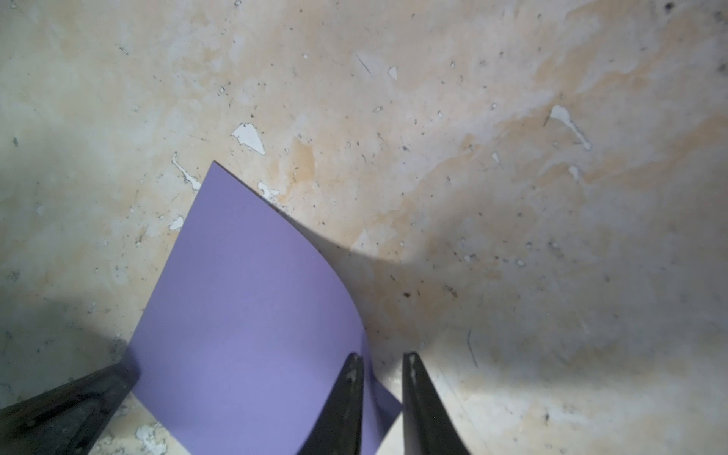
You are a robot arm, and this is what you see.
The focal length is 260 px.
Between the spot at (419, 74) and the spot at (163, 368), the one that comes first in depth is the spot at (419, 74).
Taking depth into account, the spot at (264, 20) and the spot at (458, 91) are 0.102 m apart.
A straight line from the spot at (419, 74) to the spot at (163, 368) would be 0.210 m long.
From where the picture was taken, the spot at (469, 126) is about 0.109 m away.
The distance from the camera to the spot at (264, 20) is 0.127 m.
